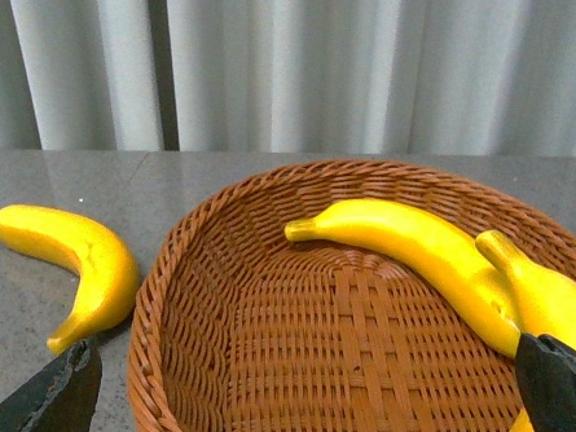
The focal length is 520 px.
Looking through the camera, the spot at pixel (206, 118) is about 63.0 cm away.
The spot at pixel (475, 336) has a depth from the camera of 32.7 cm.
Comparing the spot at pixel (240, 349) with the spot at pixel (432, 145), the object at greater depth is the spot at pixel (432, 145).
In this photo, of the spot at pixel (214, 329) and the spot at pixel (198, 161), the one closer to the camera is the spot at pixel (214, 329).
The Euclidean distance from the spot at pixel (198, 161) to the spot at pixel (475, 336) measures 38.3 cm.
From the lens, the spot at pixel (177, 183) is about 55.1 cm away.
